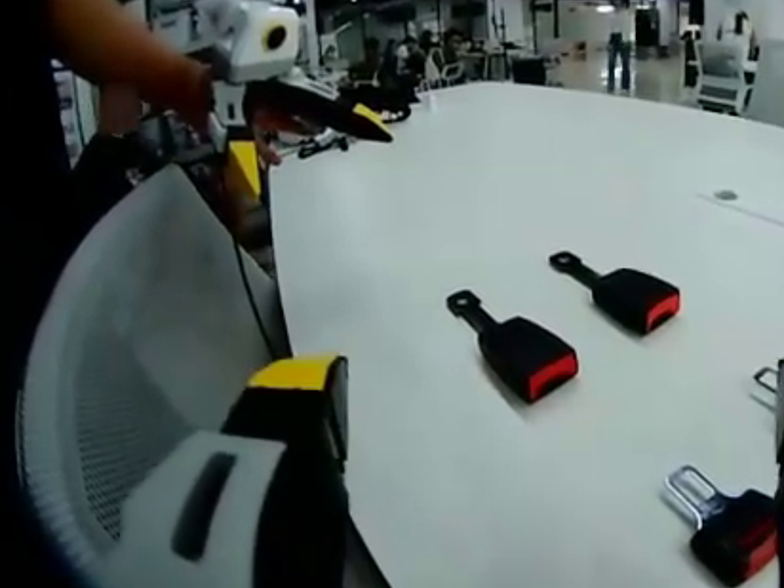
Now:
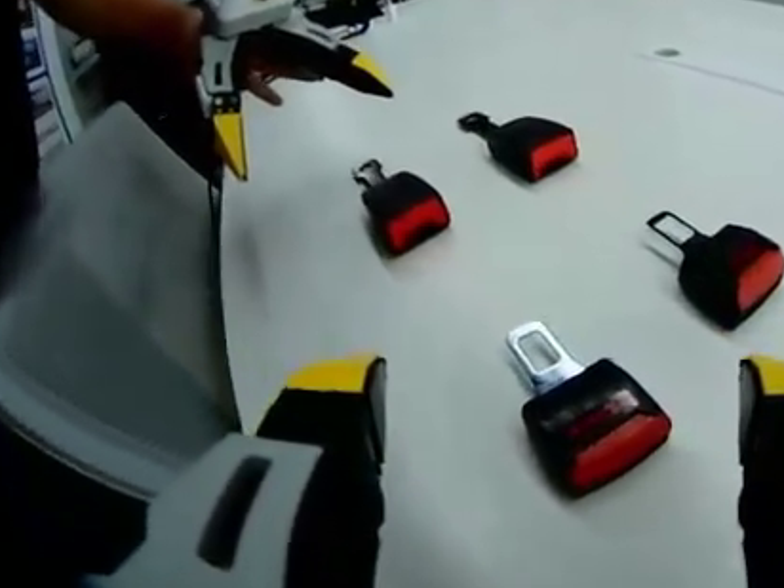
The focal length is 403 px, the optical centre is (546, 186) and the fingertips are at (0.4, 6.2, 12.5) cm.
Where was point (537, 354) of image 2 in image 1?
[691, 491]
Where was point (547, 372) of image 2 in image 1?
[704, 504]
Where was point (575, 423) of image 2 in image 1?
[741, 538]
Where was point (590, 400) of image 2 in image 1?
[747, 520]
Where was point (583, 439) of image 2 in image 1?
[749, 547]
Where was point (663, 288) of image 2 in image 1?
[768, 429]
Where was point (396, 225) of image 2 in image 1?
[533, 377]
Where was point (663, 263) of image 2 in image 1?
[764, 409]
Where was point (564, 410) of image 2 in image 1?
[732, 531]
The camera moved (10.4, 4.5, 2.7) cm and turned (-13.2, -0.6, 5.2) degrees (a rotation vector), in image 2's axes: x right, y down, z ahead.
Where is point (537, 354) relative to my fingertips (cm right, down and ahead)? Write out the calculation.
Same point in image 1: (691, 491)
Lens distortion: too large to triangulate
Depth ≈ 19.0 cm
Right of the camera ≈ -0.4 cm
Down from the camera ≈ 8.5 cm
From the fingertips = (right, down, depth) - fingertips = (-0.4, 8.5, 19.0) - (0.4, 6.2, 12.5) = (-0.8, 2.3, 6.5) cm
Would the fingertips close on that exact spot? no
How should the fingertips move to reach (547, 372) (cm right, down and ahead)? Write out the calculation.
Same point in image 1: (704, 504)
Lens distortion: too large to triangulate
Depth ≈ 17.6 cm
Right of the camera ≈ 0.0 cm
Down from the camera ≈ 8.8 cm
From the fingertips = (right, down, depth) - fingertips = (0.0, 8.8, 17.6) - (0.4, 6.2, 12.5) = (-0.4, 2.6, 5.1) cm
Would the fingertips close on that exact spot? no
